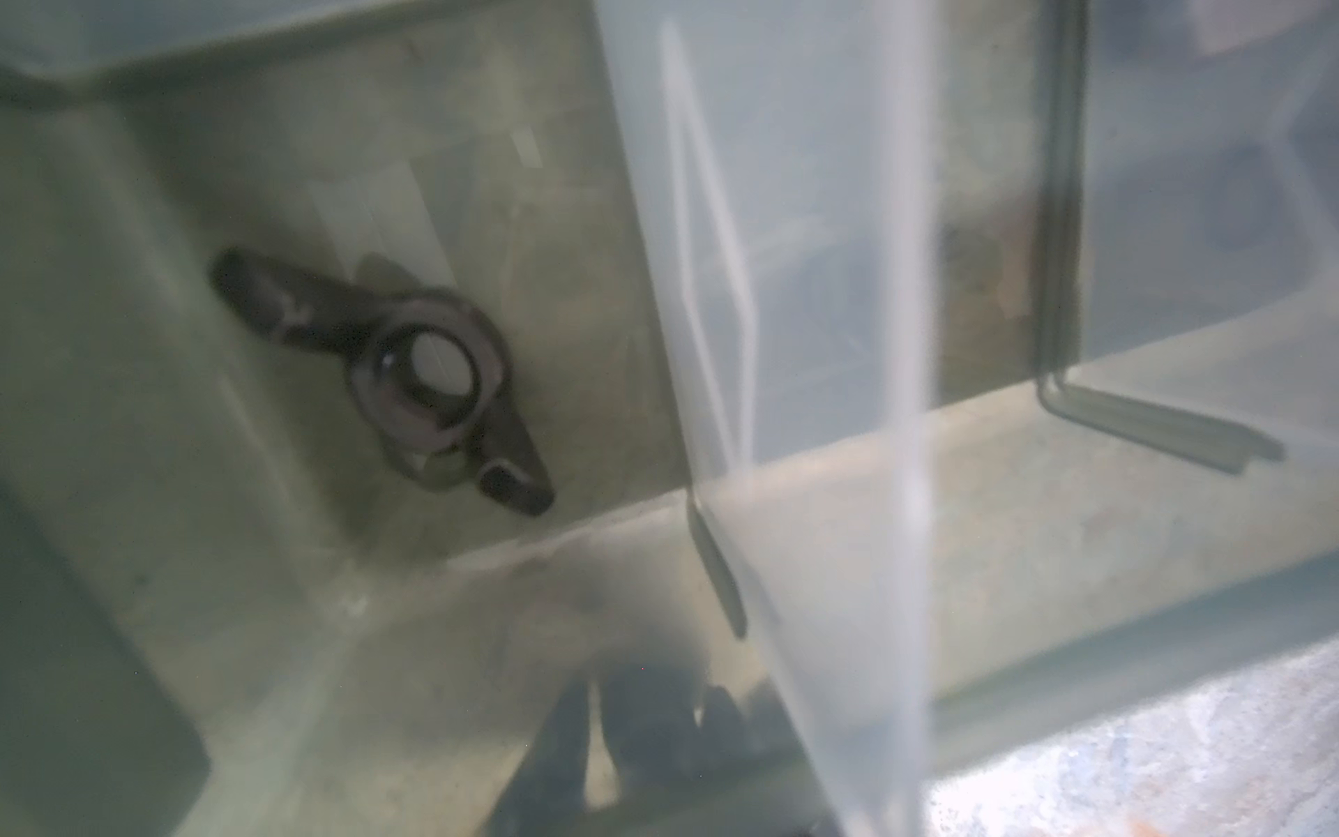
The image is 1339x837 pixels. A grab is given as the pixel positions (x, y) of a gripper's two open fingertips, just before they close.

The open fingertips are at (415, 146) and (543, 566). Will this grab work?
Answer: Yes

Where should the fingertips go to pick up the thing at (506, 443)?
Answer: [[171, 222], [619, 498]]

